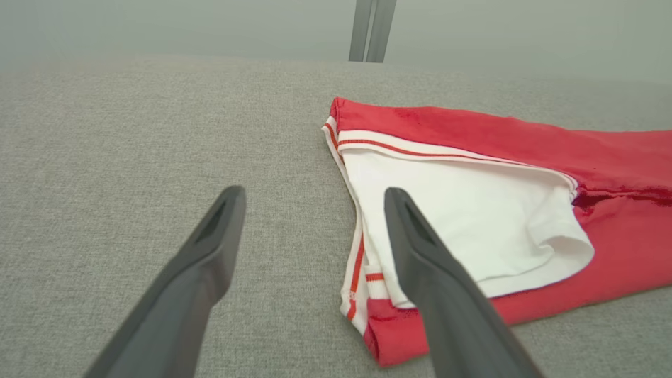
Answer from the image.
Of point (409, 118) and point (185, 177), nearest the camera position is point (185, 177).
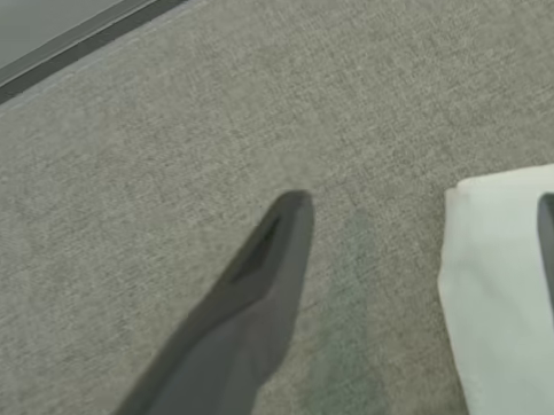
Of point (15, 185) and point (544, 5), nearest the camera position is point (544, 5).
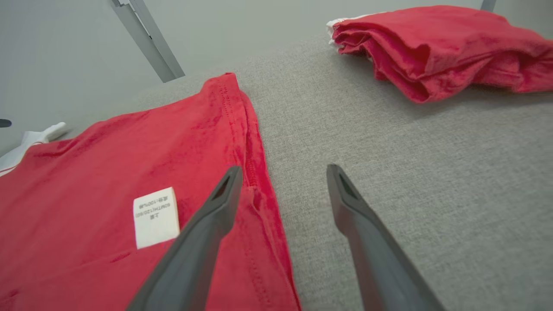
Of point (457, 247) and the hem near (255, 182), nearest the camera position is point (457, 247).
